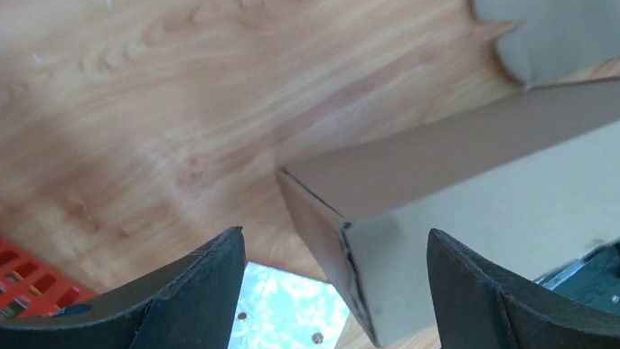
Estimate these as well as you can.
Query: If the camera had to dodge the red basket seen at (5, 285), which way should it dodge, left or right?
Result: right
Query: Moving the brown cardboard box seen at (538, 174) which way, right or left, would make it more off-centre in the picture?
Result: right
